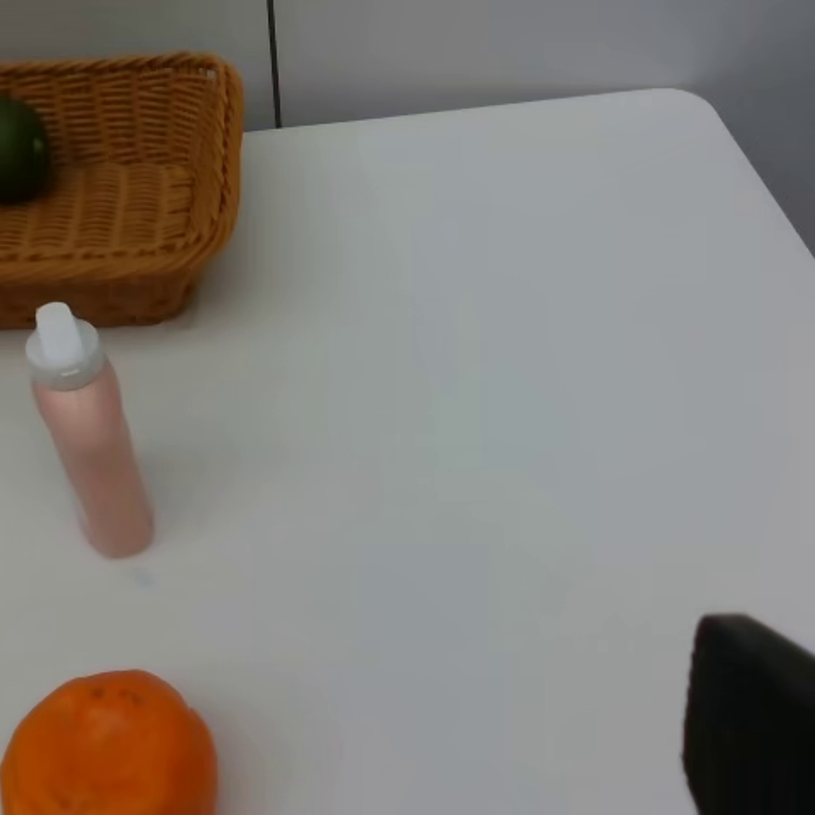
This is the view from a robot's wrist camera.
> How far away from the viewer does the tangerine sit? Measure in inches. Leave out the unit.
13.3
> How should I move, left or right, to get my gripper in line with the tangerine?
left
> Which direction along the image's vertical axis must the gripper shift to point at the tangerine?
down
